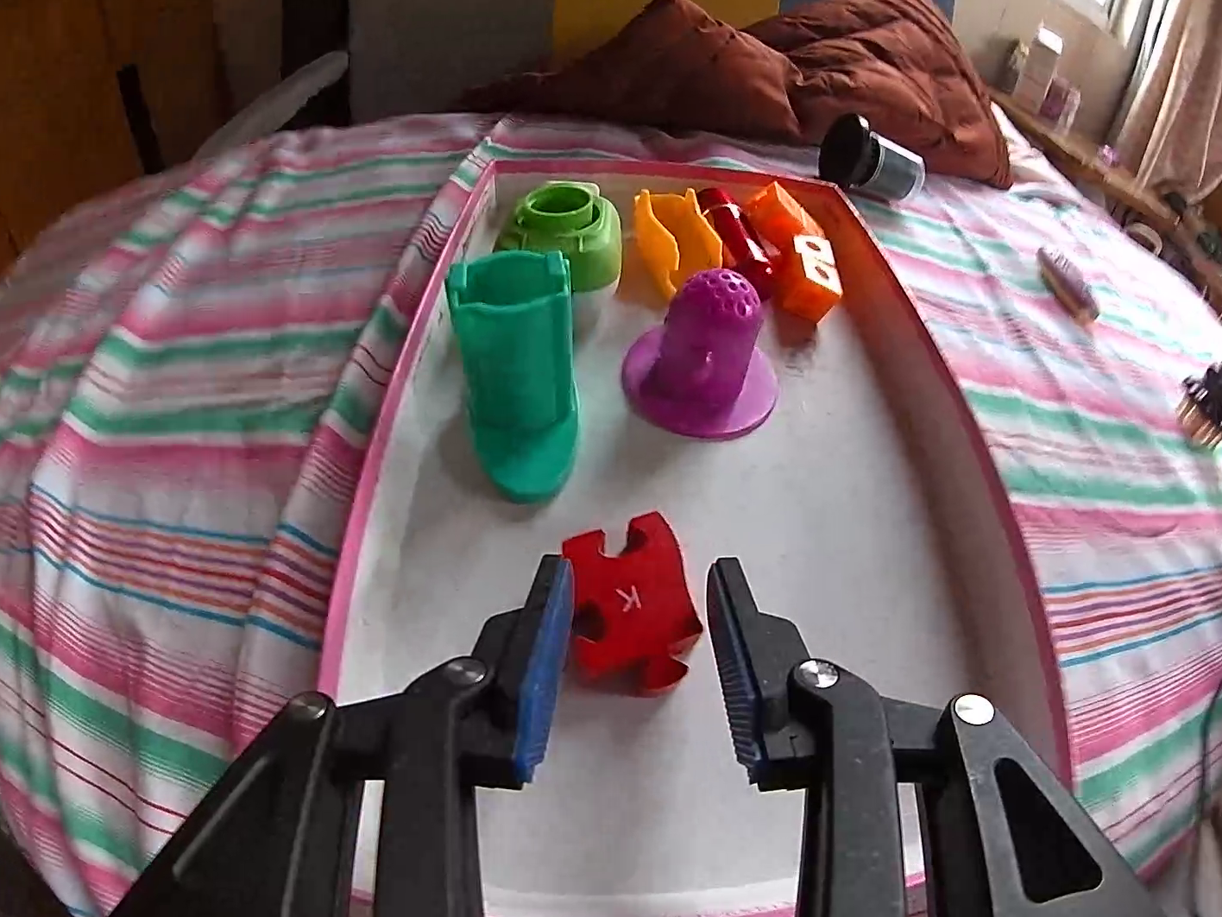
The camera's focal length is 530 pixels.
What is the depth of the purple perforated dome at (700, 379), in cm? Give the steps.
Actual span ≈ 5.4 cm
Endpoints: (660, 427), (763, 305)
Apparent span = sqrt((763 - 660)^2 + (427 - 305)^2) = 160 px
Distance from the camera = focal length * actual span / apparent span = 530 * 5.4 / 160 = 17.9 cm
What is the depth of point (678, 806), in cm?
10.9
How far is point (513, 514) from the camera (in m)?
0.157
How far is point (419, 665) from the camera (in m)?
0.126
